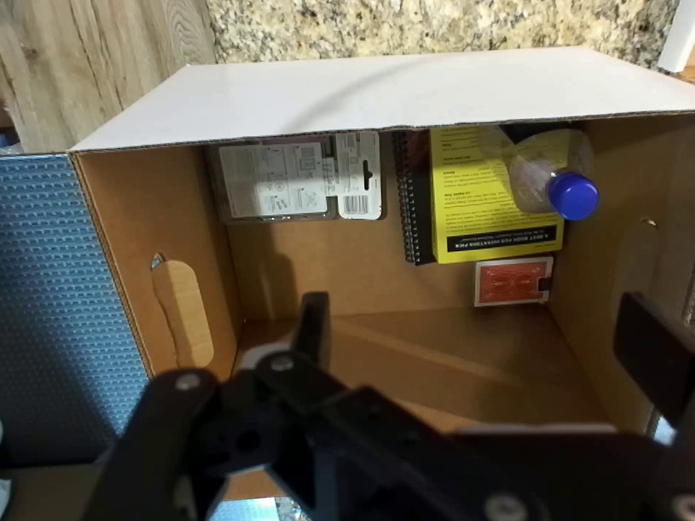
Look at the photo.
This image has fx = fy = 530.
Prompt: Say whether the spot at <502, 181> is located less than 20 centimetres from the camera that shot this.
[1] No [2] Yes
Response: 1

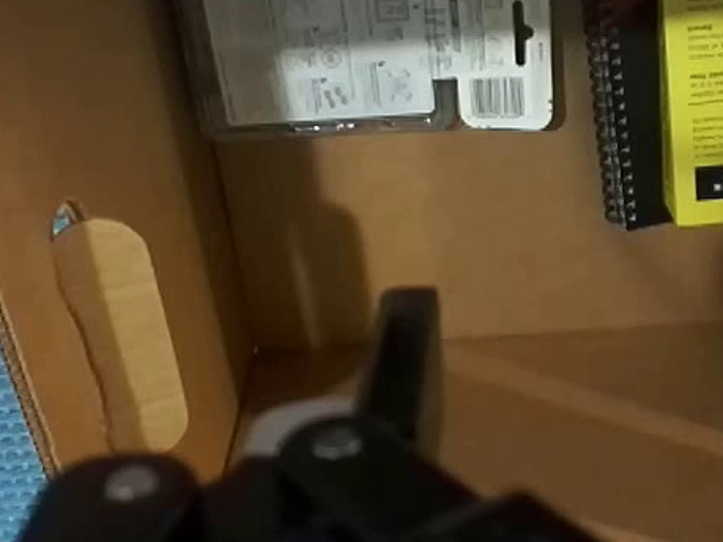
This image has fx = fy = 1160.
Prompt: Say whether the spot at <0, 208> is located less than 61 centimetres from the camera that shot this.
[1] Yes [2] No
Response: 1

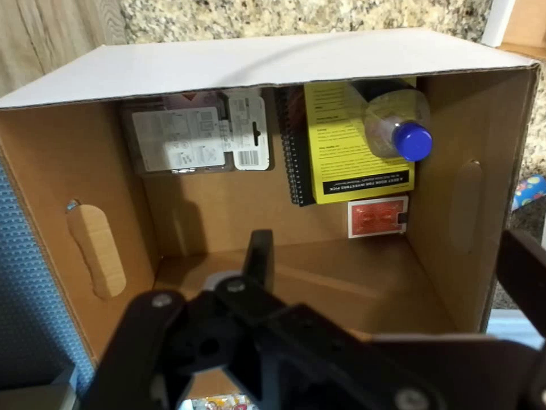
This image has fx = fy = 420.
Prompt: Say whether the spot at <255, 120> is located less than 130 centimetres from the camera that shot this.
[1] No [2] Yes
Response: 2

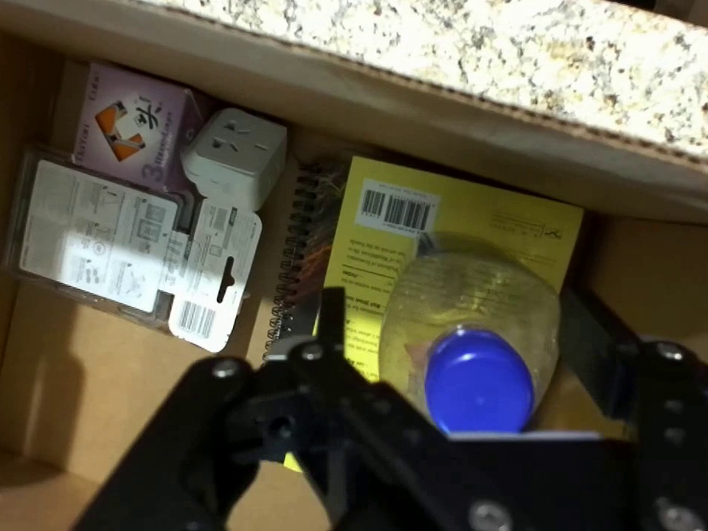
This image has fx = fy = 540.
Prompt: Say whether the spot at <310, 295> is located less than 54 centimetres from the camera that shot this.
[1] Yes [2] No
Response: 1

